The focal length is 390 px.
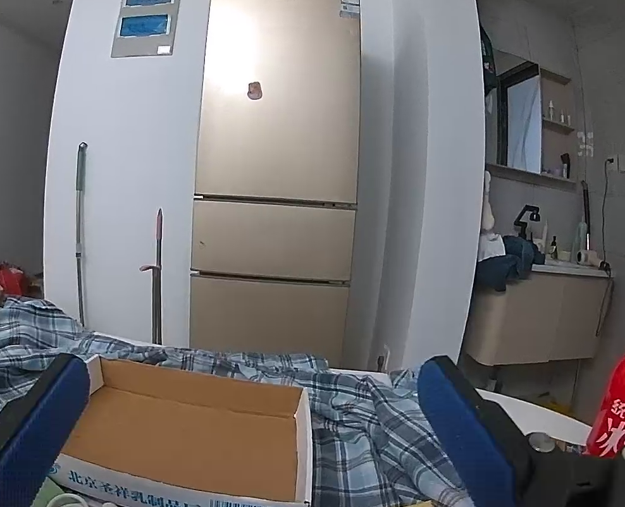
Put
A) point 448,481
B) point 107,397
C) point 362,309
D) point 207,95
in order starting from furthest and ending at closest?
1. point 362,309
2. point 207,95
3. point 107,397
4. point 448,481

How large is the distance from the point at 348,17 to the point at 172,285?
4.476 ft

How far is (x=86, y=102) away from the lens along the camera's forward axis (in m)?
1.577

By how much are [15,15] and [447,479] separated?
364.7 cm

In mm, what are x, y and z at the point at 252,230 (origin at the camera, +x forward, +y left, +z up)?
(1221, 189, 73)

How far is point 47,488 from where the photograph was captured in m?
0.195

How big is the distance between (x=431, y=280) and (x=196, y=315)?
2.738ft

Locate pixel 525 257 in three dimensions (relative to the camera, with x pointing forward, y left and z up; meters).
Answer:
(1.329, -0.819, -0.020)

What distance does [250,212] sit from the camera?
3.979ft

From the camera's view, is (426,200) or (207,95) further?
(426,200)

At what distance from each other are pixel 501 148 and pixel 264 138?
51.73 inches

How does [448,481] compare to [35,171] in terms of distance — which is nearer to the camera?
[448,481]

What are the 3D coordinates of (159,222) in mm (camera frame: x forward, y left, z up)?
(1399, 582, 117)

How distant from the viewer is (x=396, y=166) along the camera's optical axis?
167.1 centimetres

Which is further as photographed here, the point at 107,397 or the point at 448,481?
the point at 107,397

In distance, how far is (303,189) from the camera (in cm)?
121.4

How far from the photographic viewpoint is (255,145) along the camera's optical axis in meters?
1.185

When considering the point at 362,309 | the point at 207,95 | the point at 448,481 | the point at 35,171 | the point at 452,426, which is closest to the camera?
the point at 452,426

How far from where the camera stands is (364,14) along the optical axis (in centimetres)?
163.7

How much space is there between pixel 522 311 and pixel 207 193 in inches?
50.03

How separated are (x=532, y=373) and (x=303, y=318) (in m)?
1.547

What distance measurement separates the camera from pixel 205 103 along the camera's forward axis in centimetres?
115.5

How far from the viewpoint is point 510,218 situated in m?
1.799
